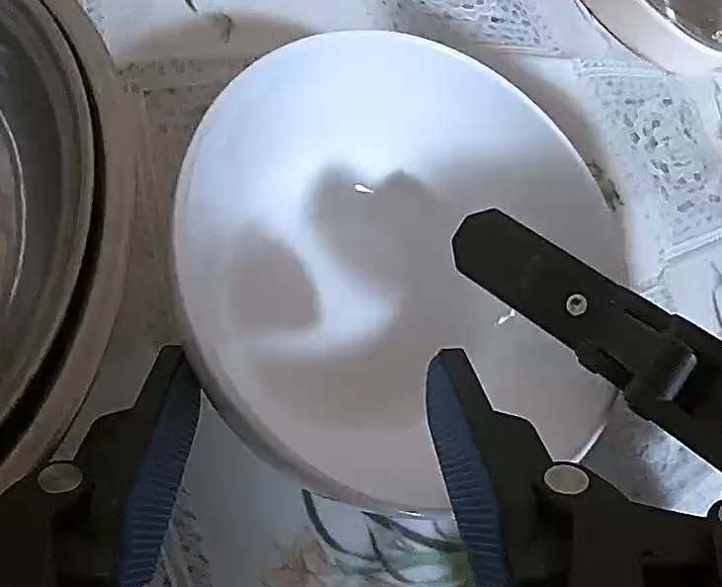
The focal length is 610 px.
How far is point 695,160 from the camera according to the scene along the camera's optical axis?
0.28 metres

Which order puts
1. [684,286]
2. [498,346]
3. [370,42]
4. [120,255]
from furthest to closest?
[684,286] > [498,346] > [370,42] > [120,255]

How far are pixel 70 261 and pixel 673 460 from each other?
8.65 inches

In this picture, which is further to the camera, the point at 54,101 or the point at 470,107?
the point at 470,107

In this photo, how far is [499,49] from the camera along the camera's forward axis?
24.1cm

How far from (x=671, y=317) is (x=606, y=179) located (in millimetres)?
142

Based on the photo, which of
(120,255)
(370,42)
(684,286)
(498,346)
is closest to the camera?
(120,255)

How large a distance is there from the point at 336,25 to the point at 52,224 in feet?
0.47

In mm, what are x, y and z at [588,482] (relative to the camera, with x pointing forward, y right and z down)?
(82, 33, 29)

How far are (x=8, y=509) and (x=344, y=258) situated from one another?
4.47 inches

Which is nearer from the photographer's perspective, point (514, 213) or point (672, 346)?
point (672, 346)

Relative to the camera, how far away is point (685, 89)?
11.82 inches

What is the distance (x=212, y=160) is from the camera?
0.12 metres

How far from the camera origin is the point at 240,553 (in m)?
0.14

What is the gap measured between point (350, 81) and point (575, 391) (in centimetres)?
9.7

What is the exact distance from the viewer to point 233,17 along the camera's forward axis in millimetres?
191

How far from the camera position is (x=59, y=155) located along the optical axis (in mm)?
108

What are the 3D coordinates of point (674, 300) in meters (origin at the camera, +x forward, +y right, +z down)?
(0.238, 0.135, 0.007)

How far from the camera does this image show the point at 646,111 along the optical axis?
27.2cm

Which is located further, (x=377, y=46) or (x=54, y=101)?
(x=377, y=46)

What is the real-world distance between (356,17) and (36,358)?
17.6 cm

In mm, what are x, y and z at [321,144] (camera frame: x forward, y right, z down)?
(154, -10, -38)

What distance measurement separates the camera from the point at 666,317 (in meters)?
0.12
